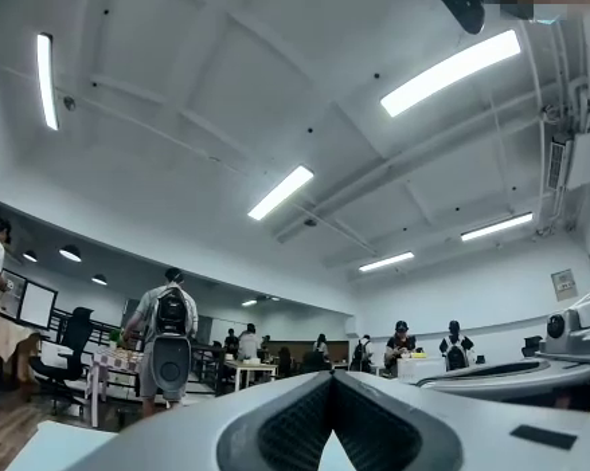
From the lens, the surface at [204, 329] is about 573 centimetres away.
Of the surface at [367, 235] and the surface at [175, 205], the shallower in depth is the surface at [175, 205].
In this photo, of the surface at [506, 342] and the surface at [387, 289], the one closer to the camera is the surface at [506, 342].
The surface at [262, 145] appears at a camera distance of 296 centimetres.
